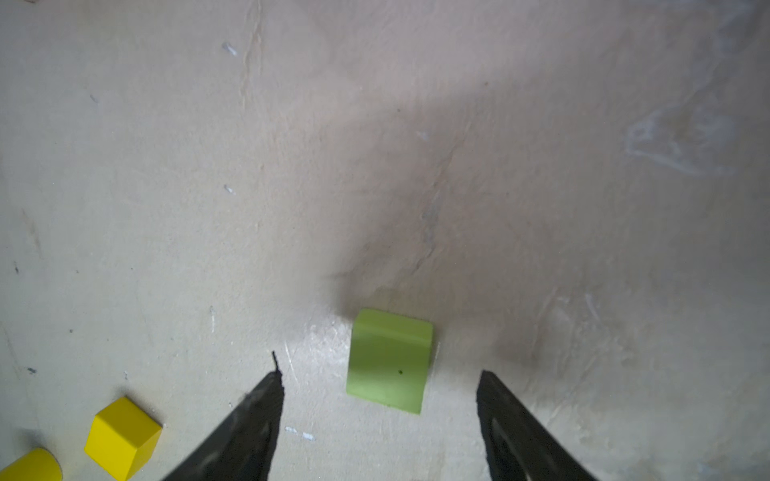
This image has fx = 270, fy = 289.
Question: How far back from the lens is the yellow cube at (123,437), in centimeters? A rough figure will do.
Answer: 15

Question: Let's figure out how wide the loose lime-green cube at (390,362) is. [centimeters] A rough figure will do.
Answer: 3

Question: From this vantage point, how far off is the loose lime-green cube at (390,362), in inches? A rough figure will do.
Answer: 4

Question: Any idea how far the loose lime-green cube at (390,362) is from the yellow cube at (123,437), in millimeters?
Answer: 161

